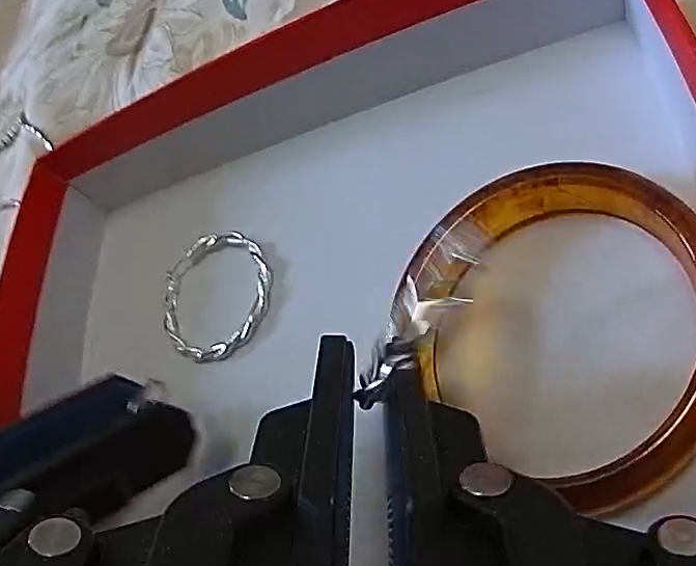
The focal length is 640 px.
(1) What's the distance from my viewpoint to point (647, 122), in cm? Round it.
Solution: 14 cm.
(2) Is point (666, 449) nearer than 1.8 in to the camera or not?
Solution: No.
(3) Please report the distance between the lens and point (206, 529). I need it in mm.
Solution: 73 mm.
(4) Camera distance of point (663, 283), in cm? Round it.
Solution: 12 cm.
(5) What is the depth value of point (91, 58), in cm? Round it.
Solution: 31 cm.
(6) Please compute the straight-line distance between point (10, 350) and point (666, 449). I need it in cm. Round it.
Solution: 18 cm.
